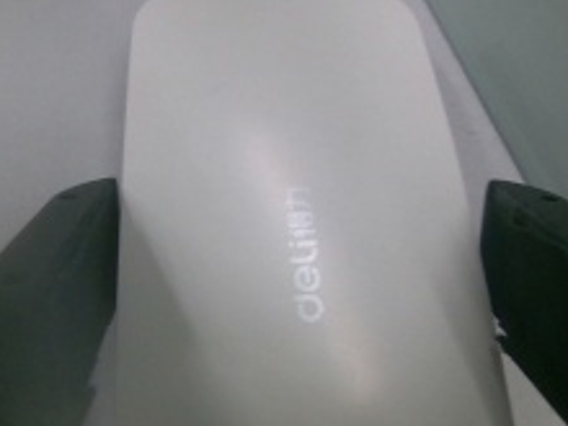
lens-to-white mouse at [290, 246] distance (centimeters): 8.3
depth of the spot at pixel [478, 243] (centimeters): 9.0
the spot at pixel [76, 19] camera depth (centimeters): 14.2
